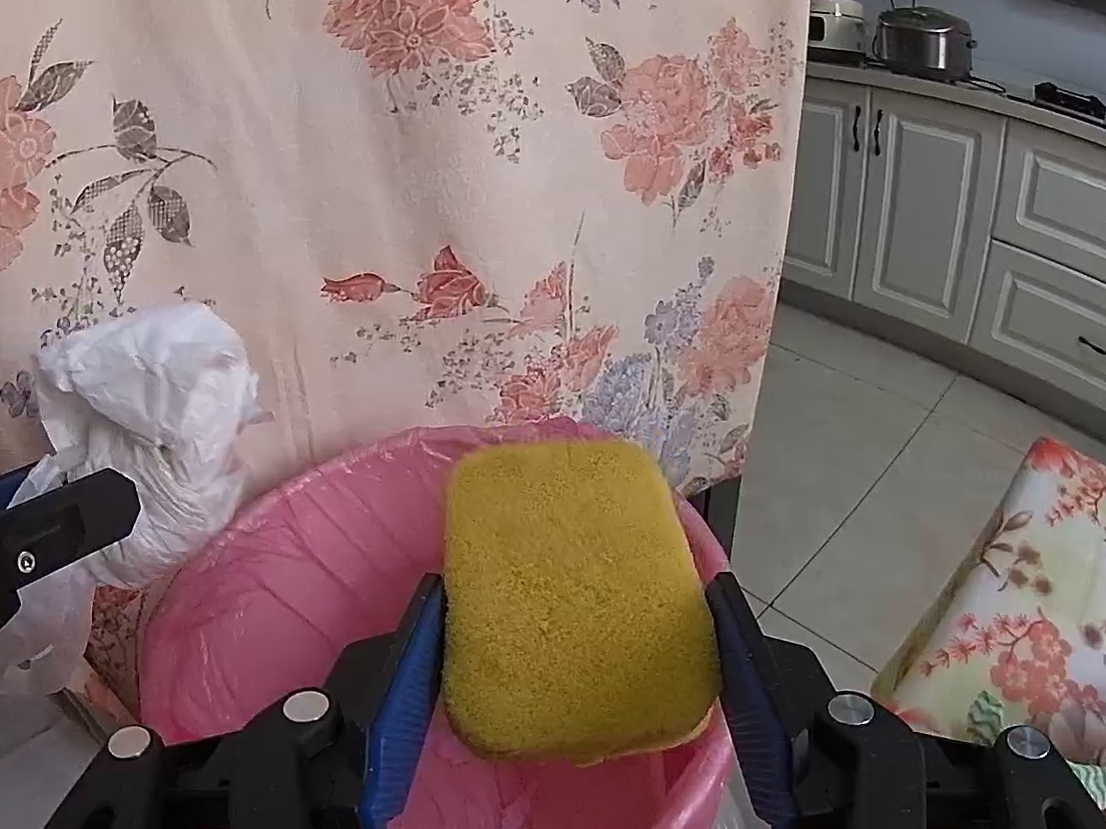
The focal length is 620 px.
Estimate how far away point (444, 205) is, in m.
0.305
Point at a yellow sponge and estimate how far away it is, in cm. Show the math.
Pixel: (580, 643)
Endpoints: (447, 601), (705, 601)
Size in the image = 705 − 447 = 258 px
True size ≈ 4.7 cm
Distance from the camera = focal length × true size ÷ size in the image = 620 × 4.7 ÷ 258 = 11.3 cm
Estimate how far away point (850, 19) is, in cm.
140.5
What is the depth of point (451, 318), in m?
0.344
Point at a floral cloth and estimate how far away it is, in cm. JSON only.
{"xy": [429, 78], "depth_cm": 26.2}
